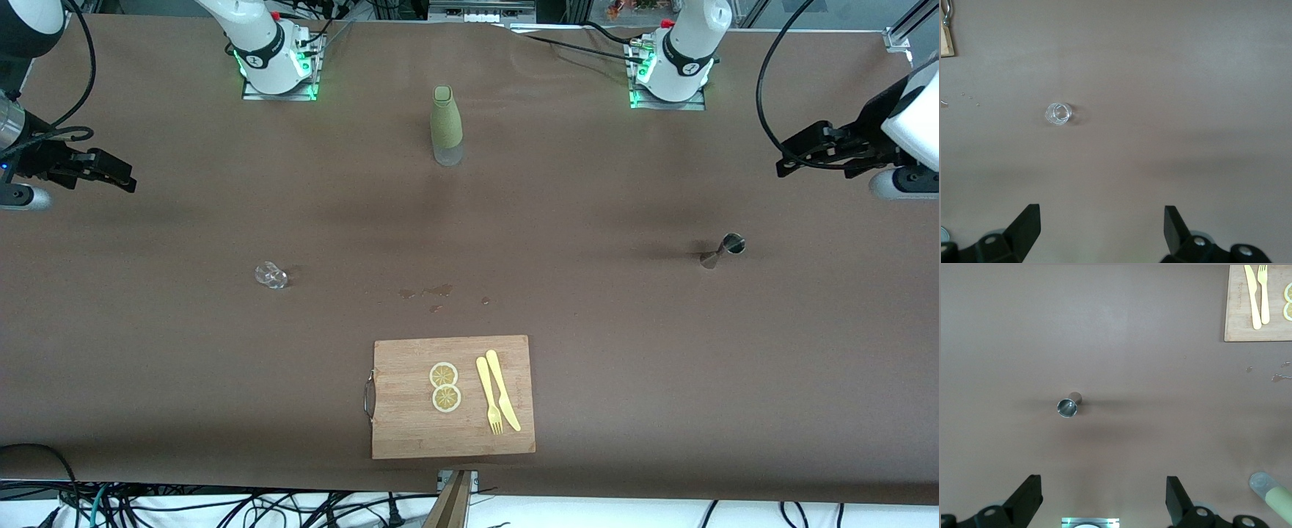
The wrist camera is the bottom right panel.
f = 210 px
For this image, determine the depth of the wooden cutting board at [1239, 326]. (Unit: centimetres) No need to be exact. 58
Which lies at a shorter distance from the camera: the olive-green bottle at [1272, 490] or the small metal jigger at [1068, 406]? small metal jigger
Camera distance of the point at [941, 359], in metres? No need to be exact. 0.59
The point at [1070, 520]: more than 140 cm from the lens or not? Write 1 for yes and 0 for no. 0
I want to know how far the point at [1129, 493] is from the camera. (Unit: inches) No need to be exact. 28
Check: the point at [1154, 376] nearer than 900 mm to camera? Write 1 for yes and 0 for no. 1
